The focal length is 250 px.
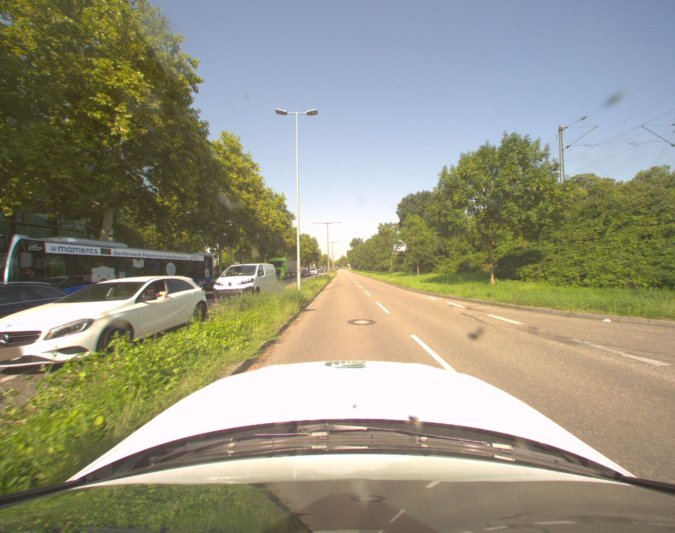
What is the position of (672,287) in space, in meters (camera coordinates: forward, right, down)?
(8.96, 11.71, 0.77)

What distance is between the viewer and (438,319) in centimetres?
777

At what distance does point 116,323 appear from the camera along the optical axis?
4.52m

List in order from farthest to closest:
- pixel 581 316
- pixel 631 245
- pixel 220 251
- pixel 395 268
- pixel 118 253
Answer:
1. pixel 395 268
2. pixel 220 251
3. pixel 631 245
4. pixel 118 253
5. pixel 581 316

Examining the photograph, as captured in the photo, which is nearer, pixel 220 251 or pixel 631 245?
pixel 631 245

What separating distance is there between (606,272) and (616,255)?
176 cm

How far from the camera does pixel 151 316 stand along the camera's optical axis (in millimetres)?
5361

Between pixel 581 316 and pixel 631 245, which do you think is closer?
pixel 581 316

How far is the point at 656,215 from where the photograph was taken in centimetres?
1367

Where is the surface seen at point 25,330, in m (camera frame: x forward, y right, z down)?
(3.79, -4.74, 0.98)

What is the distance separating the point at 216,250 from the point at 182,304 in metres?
29.0

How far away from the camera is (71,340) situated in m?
3.96

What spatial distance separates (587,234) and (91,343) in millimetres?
21958

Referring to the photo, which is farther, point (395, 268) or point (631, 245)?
point (395, 268)

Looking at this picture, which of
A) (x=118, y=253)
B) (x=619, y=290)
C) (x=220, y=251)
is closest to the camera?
(x=619, y=290)

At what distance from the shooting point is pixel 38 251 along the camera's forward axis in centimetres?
818

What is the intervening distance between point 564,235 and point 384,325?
16.9 m

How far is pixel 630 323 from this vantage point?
6.84 metres

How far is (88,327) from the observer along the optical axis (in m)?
4.15

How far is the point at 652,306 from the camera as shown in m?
6.97

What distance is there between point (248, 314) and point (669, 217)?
68.1 feet

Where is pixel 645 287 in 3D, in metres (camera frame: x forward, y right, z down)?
(9.64, 11.60, 0.85)

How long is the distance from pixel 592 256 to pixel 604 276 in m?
2.45
